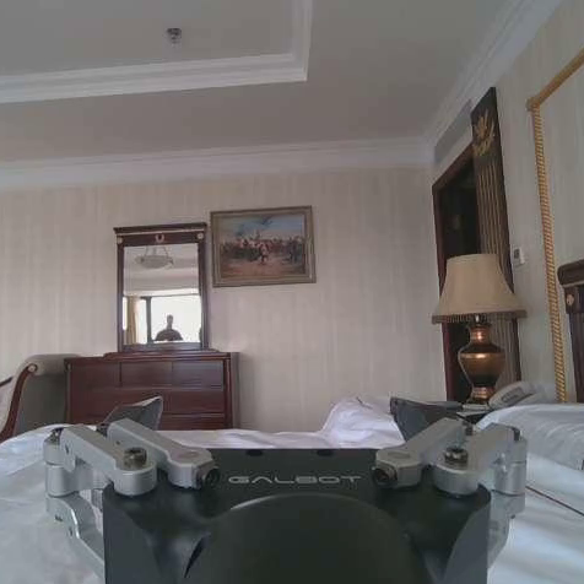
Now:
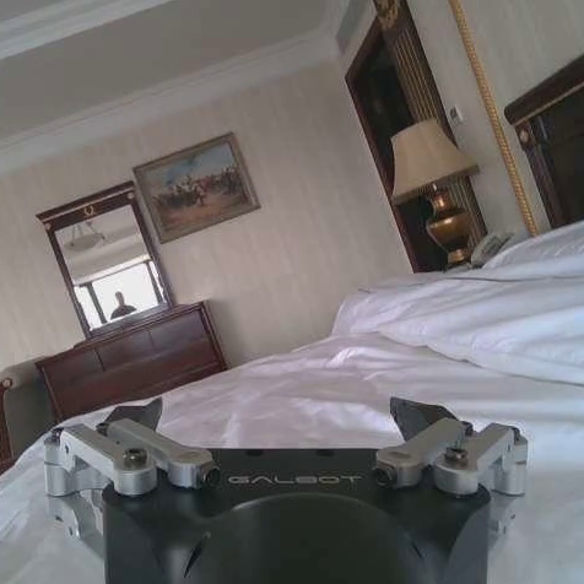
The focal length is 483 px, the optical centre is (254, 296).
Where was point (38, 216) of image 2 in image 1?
[115, 229]
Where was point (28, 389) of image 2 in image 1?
[49, 380]
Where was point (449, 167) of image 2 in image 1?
[494, 305]
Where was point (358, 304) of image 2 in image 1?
[345, 412]
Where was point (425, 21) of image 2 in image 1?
[511, 161]
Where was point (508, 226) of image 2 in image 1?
[540, 380]
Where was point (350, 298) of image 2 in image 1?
[344, 402]
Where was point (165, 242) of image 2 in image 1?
[217, 286]
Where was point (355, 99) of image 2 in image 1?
[435, 210]
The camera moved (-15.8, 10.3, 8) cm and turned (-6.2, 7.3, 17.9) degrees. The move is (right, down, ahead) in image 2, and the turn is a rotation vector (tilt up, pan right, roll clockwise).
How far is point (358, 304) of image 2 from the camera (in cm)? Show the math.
In image 1: (345, 412)
Lens distortion: small
Without the rotation = (345, 412) rotated by (6.2, -7.3, -17.9) degrees = (304, 334)
Disparity in x = 304 - 358 = -54 px
Pixels from centre = 304 - 254 = 50 px
Depth = (focal length * move right - pixels from centre * move ahead) / disparity = (483 * (-15.8) - 50 * 8) / (-54) = (-7631.4 - 400) / (-54) = -8031.4 / (-54) = 148.7 cm
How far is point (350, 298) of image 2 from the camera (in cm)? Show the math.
In image 1: (344, 402)
Lens distortion: small
Without the rotation = (344, 402) rotated by (6.2, -7.3, -17.9) degrees = (301, 325)
Disparity in x = 301 - 350 = -49 px
Pixels from centre = 301 - 254 = 47 px
Depth = (focal length * move right - pixels from centre * move ahead) / disparity = (483 * (-15.8) - 47 * 8) / (-49) = (-7631.4 - 376) / (-49) = -8007.4 / (-49) = 163.4 cm
